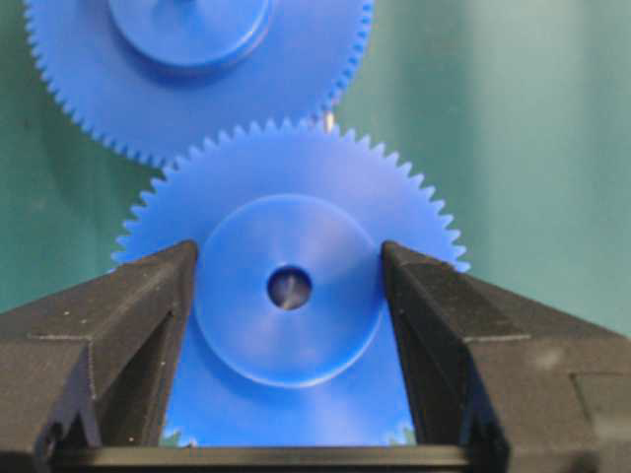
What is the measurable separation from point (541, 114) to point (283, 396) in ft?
0.486

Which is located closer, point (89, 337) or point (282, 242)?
point (89, 337)

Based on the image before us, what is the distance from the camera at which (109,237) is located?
0.253 meters

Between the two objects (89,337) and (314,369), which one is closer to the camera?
(89,337)

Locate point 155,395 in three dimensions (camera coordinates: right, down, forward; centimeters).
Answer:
(-3.2, 3.5, 13.5)

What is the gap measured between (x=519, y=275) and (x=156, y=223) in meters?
0.141

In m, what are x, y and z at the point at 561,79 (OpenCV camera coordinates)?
(0.097, -0.058, 0.237)

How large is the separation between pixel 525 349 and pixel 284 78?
118 millimetres

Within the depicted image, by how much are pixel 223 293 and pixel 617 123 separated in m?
0.167

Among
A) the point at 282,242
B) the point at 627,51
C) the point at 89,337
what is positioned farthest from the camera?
the point at 627,51

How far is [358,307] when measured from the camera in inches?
6.43

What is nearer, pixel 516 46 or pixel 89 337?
pixel 89 337

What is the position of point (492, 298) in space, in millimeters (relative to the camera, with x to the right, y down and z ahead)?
(35, 12, 116)

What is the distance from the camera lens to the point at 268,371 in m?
0.164

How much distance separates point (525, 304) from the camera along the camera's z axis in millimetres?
113

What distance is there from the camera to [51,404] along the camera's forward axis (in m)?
0.086

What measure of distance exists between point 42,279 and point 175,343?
13.2cm

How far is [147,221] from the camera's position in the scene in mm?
172

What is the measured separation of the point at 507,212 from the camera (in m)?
0.240

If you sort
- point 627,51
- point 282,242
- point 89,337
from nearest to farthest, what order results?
point 89,337
point 282,242
point 627,51

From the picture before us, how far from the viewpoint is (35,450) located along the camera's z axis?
0.078 m

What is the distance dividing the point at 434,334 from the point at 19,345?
6.9 centimetres

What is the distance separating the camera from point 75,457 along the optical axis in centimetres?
8.3
